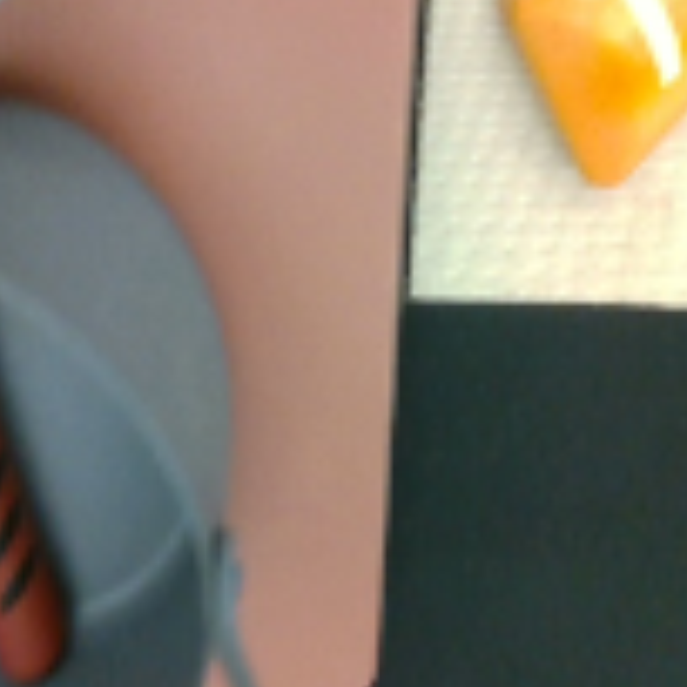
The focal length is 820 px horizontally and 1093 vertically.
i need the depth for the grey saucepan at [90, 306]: about 150 mm
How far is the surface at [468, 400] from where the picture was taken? about 262 mm
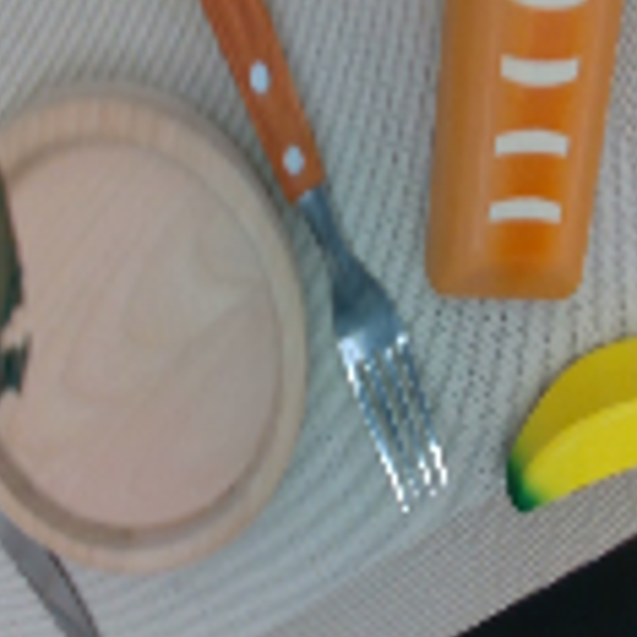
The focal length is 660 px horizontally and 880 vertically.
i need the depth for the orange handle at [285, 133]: about 207 mm
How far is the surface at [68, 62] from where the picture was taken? about 214 mm
